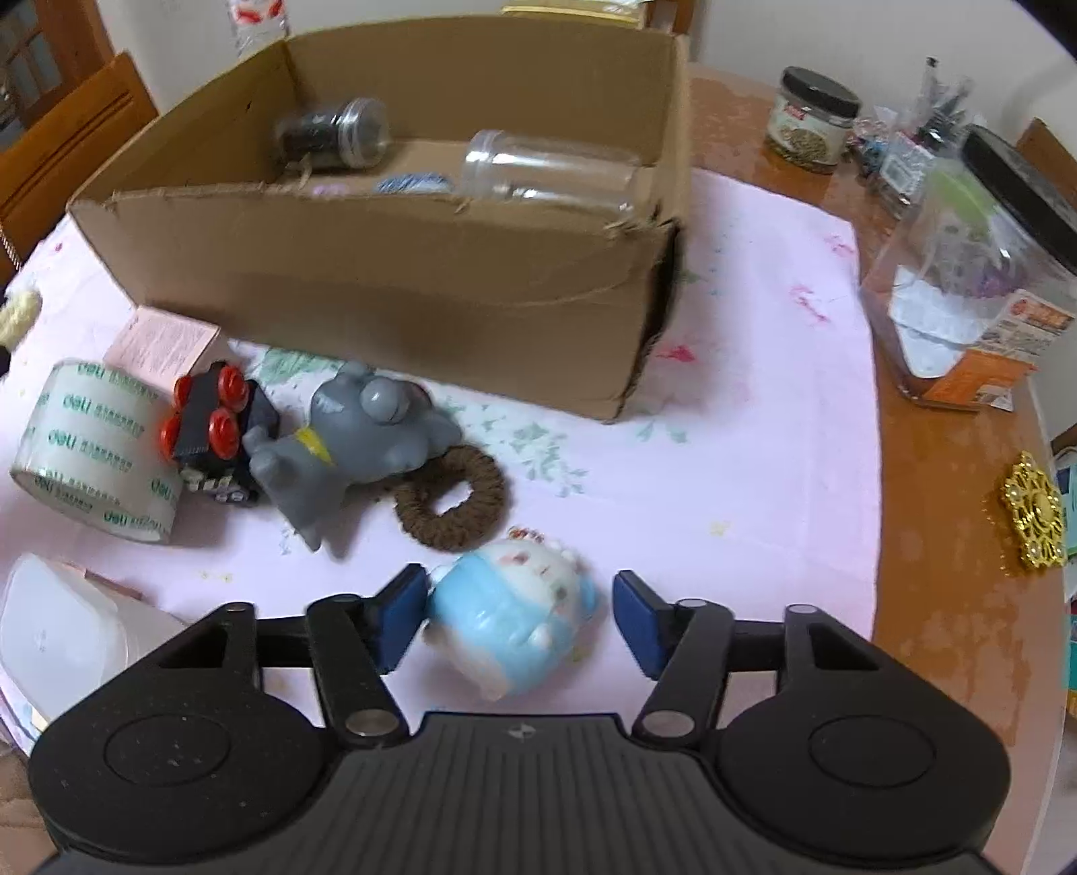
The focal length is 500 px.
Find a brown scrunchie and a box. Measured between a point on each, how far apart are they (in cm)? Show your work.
Brown scrunchie: at (454, 530), depth ~ 18.1 cm
Box: at (532, 302), depth ~ 15.1 cm
Gap across the image ~ 7.9 cm
Depth gap = 18.1 - 15.1 = 3.0 cm
Straight-line distance = sqrt(gap across the image**2 + depth gap**2) = sqrt(7.9**2 + 3.0**2) = 8.5 cm
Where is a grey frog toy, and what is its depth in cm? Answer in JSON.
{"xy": [375, 427], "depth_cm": 16.6}
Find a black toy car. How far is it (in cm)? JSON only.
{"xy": [219, 405], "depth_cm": 16.4}
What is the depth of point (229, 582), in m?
0.180
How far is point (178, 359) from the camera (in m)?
0.196
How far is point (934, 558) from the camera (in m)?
0.178
